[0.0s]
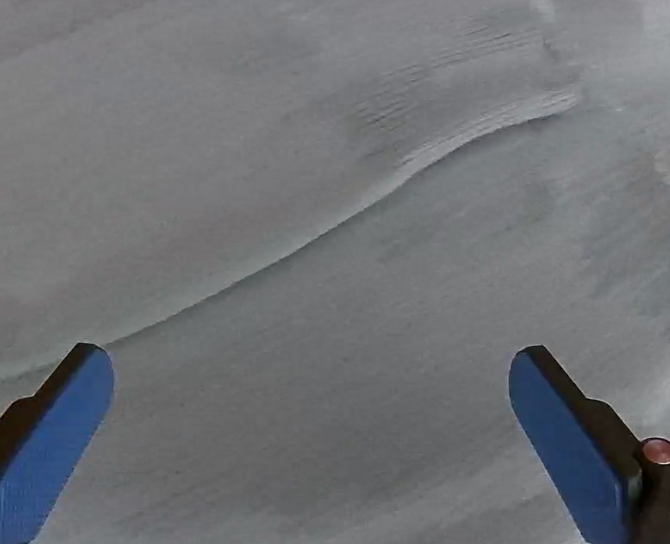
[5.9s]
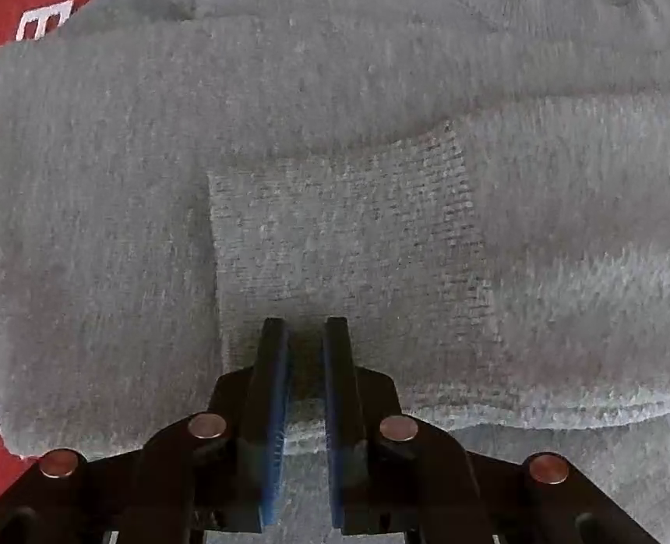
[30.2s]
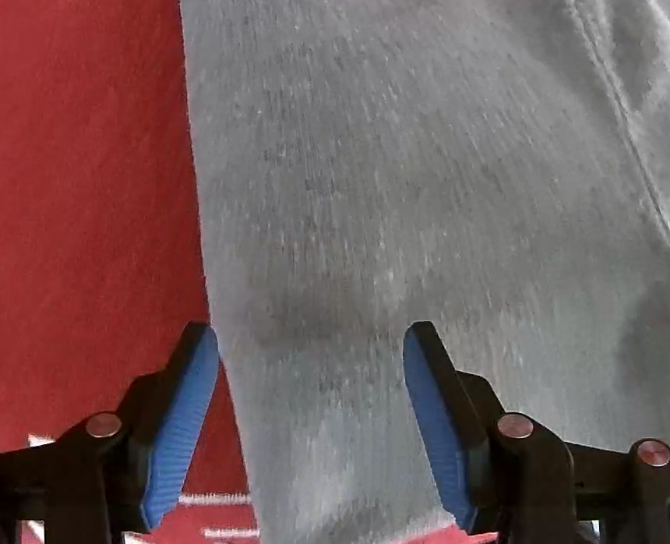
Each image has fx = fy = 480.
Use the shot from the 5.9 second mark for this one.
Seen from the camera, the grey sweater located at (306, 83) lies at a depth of 148 mm.
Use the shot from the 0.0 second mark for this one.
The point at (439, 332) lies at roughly 153 mm from the camera.
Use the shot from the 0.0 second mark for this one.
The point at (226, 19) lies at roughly 166 mm from the camera.
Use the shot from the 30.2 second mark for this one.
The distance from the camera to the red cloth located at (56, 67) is 174 mm.
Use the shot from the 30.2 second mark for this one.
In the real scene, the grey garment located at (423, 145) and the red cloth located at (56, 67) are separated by 163 mm, point to point.
